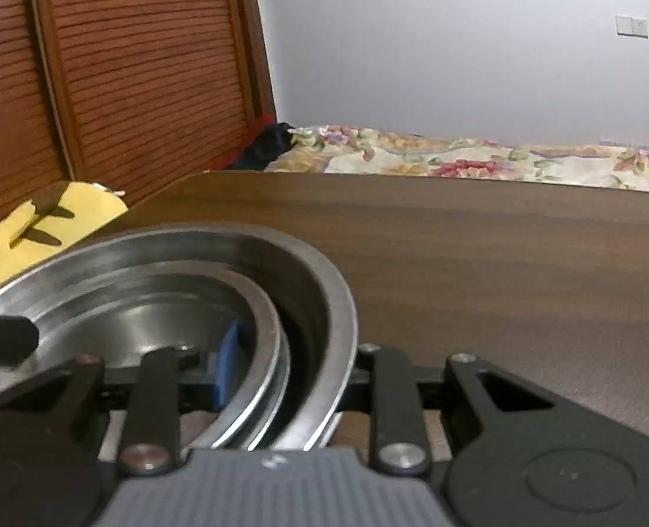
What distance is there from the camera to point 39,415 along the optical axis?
0.059m

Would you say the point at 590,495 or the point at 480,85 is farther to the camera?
the point at 480,85

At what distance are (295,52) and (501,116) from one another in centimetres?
109.5

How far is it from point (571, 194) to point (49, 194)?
2.632ft

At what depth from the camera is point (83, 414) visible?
67mm

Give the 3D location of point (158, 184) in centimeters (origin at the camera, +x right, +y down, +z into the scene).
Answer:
(-42.1, -19.9, 104.5)

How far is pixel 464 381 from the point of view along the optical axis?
86mm

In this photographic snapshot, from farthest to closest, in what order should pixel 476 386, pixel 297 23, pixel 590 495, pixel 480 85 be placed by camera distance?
pixel 297 23 → pixel 480 85 → pixel 476 386 → pixel 590 495

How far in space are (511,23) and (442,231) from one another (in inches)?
70.72

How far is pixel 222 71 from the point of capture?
1188mm

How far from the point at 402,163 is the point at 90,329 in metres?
1.161

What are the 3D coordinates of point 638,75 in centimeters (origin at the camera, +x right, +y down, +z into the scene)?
(144.1, -78.2, 143.5)

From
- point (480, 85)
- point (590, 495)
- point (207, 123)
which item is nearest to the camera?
point (590, 495)

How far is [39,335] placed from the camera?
0.538ft

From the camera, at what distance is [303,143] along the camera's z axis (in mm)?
1324

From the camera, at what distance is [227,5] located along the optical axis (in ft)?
3.777

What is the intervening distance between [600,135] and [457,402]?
210.3 cm

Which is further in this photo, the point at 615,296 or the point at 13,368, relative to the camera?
the point at 615,296

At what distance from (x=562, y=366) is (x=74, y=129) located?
930 millimetres

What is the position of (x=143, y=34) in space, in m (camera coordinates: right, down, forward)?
(-0.436, -0.560, 0.897)

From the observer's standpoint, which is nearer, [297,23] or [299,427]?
[299,427]

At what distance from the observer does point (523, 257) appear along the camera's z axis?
27.5 cm

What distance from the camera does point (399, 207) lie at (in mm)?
365
